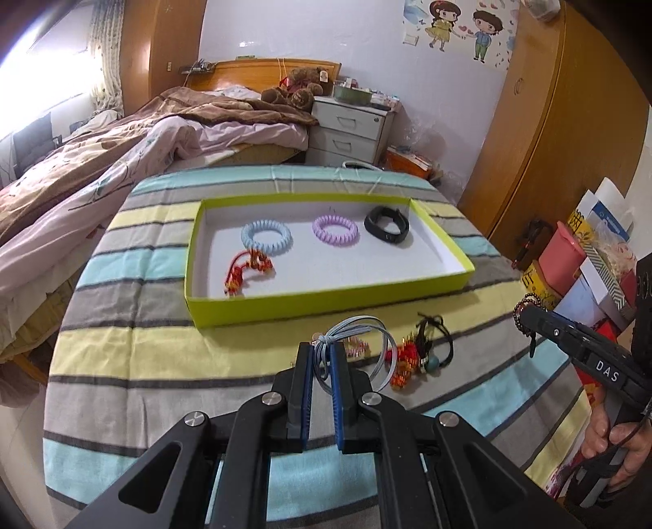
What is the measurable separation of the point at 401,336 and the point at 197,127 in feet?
3.084

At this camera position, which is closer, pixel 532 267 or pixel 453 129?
pixel 532 267

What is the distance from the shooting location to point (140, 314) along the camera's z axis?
0.557 feet

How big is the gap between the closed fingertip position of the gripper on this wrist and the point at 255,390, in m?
0.064

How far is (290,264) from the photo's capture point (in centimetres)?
24.1

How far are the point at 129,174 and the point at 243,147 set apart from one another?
1.696ft

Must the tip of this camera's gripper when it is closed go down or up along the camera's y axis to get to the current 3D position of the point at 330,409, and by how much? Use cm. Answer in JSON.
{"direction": "down", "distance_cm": 5.0}

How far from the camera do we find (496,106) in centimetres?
99.8

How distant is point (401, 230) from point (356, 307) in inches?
6.02

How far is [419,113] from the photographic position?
1.254m

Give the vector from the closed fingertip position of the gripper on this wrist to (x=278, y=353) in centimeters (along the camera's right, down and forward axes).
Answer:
(-3.2, 1.6, 4.8)

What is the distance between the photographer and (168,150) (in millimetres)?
555

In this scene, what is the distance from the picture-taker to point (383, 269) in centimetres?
25.9

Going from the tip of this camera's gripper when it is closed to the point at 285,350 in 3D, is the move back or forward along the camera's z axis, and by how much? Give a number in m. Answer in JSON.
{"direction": "forward", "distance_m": 0.050}

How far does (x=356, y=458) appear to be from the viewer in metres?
0.132

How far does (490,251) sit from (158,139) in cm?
82.2

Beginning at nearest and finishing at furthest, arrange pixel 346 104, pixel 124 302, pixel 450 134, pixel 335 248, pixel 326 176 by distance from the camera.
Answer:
pixel 124 302 → pixel 335 248 → pixel 326 176 → pixel 346 104 → pixel 450 134

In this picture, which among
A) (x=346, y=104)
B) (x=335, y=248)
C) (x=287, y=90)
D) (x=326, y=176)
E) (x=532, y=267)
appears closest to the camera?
(x=335, y=248)

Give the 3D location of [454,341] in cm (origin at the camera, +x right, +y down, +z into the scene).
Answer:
(12.4, 5.4, 21.0)

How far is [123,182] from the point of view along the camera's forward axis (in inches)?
17.02

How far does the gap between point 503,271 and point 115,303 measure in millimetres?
480

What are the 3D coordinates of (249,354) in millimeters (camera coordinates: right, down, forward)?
(-54, 51, 172)

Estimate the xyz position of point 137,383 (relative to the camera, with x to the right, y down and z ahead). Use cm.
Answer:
(-13.4, 7.1, 13.3)

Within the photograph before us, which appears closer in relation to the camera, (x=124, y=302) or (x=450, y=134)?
(x=124, y=302)

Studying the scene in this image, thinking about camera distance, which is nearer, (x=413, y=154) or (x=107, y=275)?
(x=107, y=275)

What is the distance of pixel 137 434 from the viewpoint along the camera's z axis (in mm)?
109
